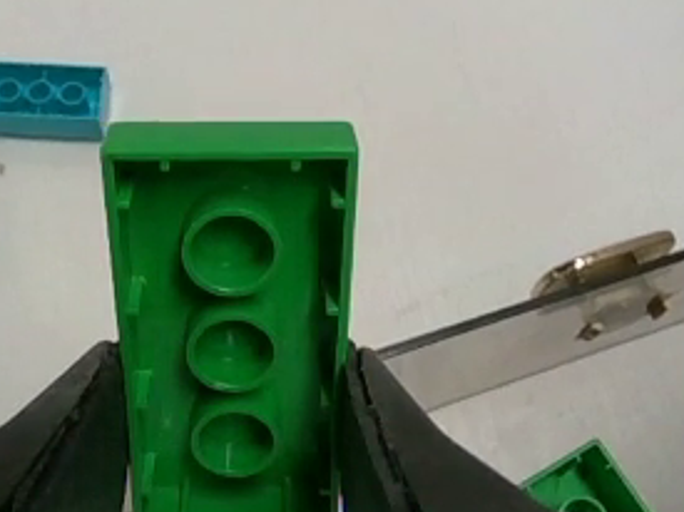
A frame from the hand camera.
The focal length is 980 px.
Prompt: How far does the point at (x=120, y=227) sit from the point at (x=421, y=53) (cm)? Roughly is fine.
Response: 42 cm.

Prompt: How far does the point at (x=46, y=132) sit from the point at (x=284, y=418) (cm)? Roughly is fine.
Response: 38 cm.

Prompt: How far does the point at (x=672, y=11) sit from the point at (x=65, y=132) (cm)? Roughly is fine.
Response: 34 cm.

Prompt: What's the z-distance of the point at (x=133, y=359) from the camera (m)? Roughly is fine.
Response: 0.13 m.

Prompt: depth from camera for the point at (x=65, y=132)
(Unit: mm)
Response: 482 mm.

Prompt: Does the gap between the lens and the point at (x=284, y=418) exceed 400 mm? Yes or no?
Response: No.

